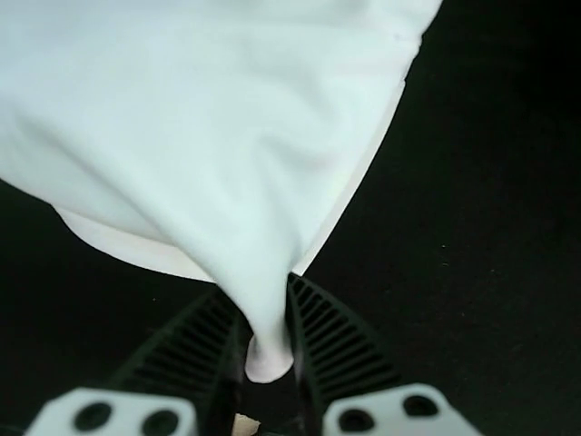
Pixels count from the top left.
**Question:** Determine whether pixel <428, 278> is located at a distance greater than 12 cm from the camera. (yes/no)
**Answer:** yes

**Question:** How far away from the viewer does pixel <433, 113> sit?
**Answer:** Around 14.1 cm.

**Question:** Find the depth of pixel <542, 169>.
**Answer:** Roughly 14.8 cm from the viewpoint.

